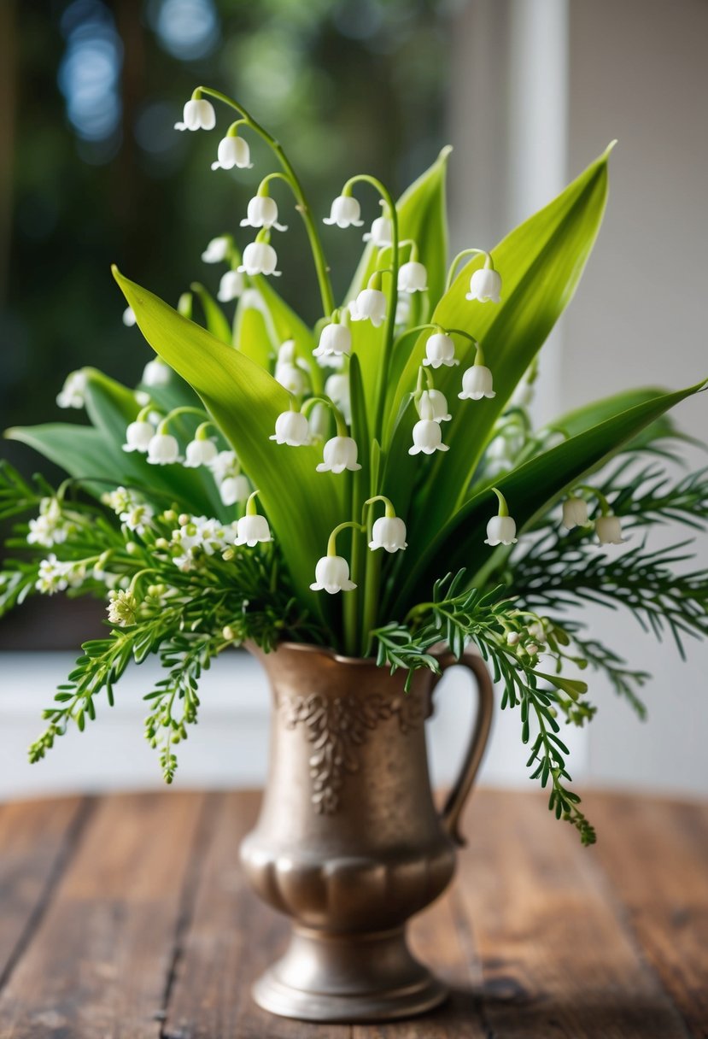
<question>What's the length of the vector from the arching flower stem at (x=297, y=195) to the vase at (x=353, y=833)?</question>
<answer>Around 223 millimeters.</answer>
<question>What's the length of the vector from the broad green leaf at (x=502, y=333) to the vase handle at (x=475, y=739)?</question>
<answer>Around 159 millimeters.</answer>
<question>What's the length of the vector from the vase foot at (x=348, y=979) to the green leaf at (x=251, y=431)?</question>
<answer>Around 205 millimeters.</answer>
